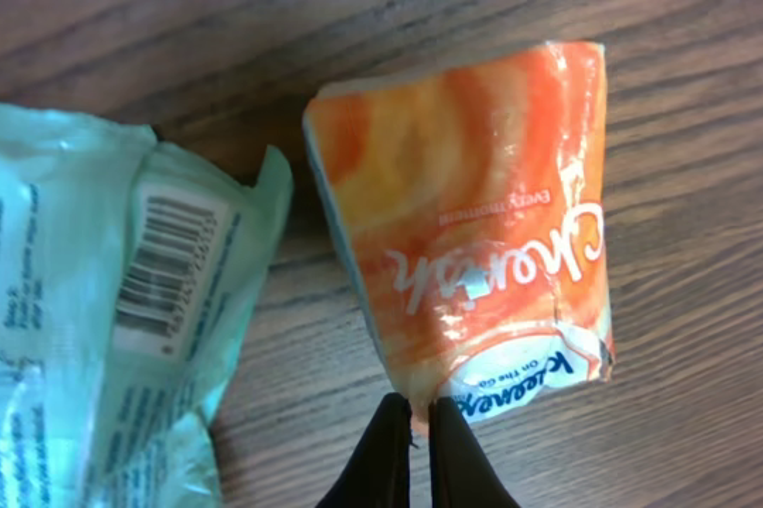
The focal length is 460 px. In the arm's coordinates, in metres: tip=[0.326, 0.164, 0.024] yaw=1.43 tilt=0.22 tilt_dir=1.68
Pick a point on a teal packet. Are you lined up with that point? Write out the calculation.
Teal packet: pixel (130, 239)
Spot straight below the gripper: (409, 342)
Gap right in the picture ≈ -0.052 m
Gap up in the picture ≈ 0.040 m
Picture right, in the arm's axes = (cos(yaw), sin(yaw)) = (cos(1.43), sin(1.43)) = (0.140, 0.990)
Picture up, in the arm's axes = (-sin(yaw), cos(yaw)) = (-0.990, 0.140)
Move = gap right × picture right + gap up × picture up = -0.052 × (0.140, 0.990) + 0.040 × (-0.990, 0.140) = (-0.047, -0.046) m
Target = tip + move = (0.326, 0.164) + (-0.047, -0.046) = (0.279, 0.118) m
Distance to move = √((-0.047)² + (-0.046)²) = 0.066 m
Lined up (within 0.02 m)? 0.066 ≥ 0.02, so no
